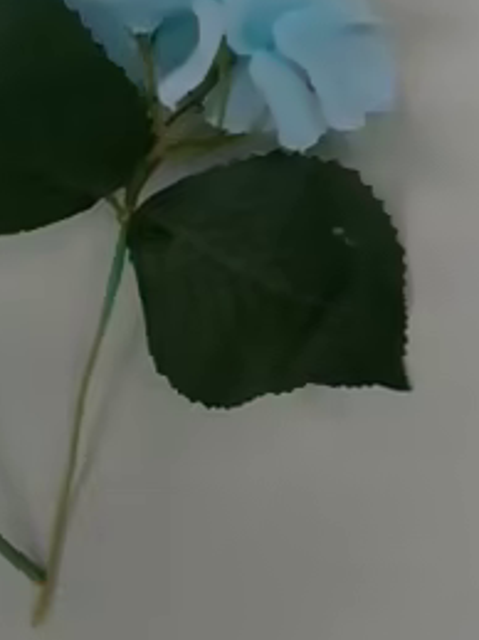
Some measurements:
[request] What's the depth to the spot at pixel (x=18, y=539), in meters? Return JSON.
[reply] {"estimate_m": 0.420}
[request] How far into the scene is the spot at pixel (x=374, y=263), counting from the camera, in meters? Return JSON.
[reply] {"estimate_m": 0.314}
[request] What margin of depth does the spot at pixel (x=285, y=567) have over the spot at pixel (x=117, y=40), in meters? Return JSON.
[reply] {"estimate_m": 0.088}
